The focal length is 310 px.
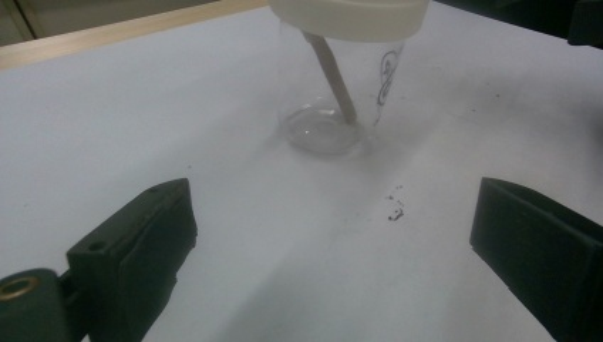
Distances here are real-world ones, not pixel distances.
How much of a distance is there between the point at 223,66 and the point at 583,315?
0.955 ft

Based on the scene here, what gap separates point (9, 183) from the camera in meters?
0.17

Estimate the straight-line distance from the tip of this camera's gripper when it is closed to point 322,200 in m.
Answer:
0.07

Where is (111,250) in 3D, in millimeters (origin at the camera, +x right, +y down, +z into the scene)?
(-36, 15, 58)

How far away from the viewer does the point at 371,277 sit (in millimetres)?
154

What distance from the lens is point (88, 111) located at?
0.738 feet

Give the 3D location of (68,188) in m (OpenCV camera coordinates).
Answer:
(-0.133, 0.010, 0.176)

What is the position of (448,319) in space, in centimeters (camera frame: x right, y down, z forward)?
(6.8, 6.9, 14.2)

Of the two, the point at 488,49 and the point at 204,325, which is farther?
the point at 488,49

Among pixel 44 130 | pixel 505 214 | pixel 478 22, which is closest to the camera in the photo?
pixel 505 214

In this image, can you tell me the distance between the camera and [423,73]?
31.6 centimetres

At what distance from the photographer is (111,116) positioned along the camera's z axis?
224 mm

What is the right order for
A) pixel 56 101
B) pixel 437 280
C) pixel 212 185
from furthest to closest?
1. pixel 56 101
2. pixel 212 185
3. pixel 437 280

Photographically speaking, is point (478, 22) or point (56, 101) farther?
point (478, 22)

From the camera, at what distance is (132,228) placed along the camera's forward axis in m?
0.07

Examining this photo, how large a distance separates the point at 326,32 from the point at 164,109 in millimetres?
148

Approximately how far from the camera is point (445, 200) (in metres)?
0.20

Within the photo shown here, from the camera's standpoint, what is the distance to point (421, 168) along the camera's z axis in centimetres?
21.4

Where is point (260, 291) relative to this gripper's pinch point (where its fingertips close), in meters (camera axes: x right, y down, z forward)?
(-0.029, 0.049, 0.031)

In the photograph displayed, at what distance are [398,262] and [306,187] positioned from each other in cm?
6.9

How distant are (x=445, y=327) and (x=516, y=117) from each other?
0.22 m

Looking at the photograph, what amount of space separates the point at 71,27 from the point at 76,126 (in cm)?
132.6

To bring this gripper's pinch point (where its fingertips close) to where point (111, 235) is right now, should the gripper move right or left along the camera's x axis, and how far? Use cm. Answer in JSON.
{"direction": "left", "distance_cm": 4.8}

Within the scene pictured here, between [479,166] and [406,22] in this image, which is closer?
[406,22]

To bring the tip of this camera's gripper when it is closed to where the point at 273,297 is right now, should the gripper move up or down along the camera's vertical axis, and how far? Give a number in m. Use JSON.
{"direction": "down", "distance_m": 0.051}

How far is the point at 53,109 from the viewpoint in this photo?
0.22 meters

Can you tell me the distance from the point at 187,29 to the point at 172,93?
12.8 centimetres
